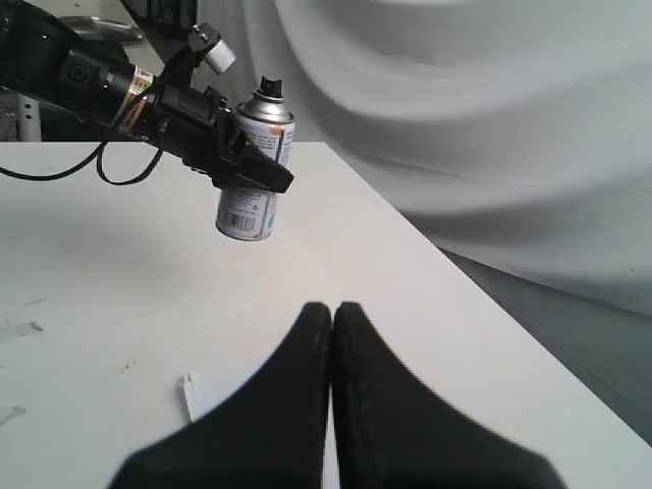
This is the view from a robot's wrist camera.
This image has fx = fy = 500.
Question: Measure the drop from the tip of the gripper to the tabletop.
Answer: about 365mm

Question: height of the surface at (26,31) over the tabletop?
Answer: about 326mm

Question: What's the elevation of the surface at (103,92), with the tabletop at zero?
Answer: about 288mm

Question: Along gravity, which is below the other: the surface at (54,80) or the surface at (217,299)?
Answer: the surface at (217,299)

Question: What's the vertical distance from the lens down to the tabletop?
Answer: about 454mm

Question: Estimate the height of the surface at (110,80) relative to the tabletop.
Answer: about 297mm

